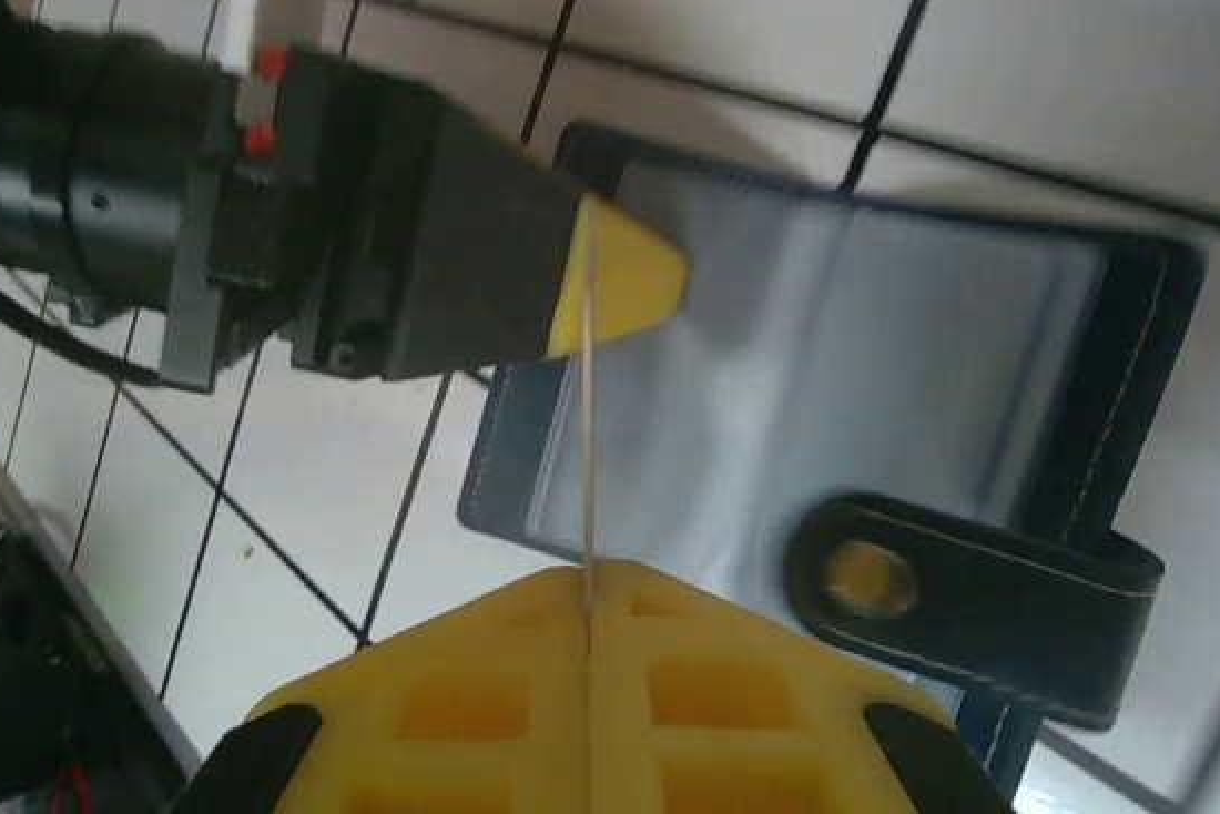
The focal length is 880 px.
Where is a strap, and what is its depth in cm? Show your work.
Position in the image: (1037, 624)
Edge pixels: (936, 678), (985, 526)
Span in pixels = sqrt((985 - 936)^2 + (678 - 526)^2) = 160 px
Real span ≈ 2.8 cm
Distance = focal length * real span / span in pixels = 880 * 2.8 / 160 = 15.4 cm
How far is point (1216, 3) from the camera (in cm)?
15.7
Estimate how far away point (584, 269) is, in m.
0.182
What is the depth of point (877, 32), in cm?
19.6
